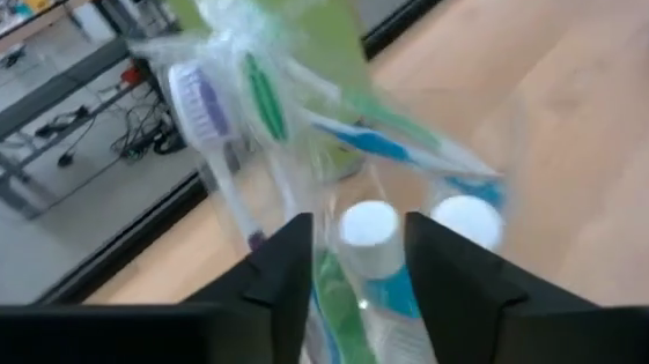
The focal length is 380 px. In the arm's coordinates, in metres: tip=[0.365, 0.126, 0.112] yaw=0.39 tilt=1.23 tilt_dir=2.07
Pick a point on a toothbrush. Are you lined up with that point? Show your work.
Toothbrush: at (207, 127)
Where the gripper would land if lowered straight down: (382, 288)
Gap right in the image ≈ -0.043 m
Gap up in the image ≈ 0.032 m
Image right, in the arm's axes = (cos(yaw), sin(yaw)) = (cos(0.39), sin(0.39)) = (0.925, 0.380)
Image up, in the arm's axes = (-sin(yaw), cos(yaw)) = (-0.380, 0.925)
Move = gap right × image right + gap up × image up = -0.043 × (0.925, 0.380) + 0.032 × (-0.380, 0.925) = (-0.052, 0.013) m
Goal = tip + move = (0.365, 0.126) + (-0.052, 0.013) = (0.313, 0.139) m
Distance to move = √((-0.052)² + 0.013²) = 0.054 m
Lined up (within 0.02 m)? 0.054 ≥ 0.02, so no
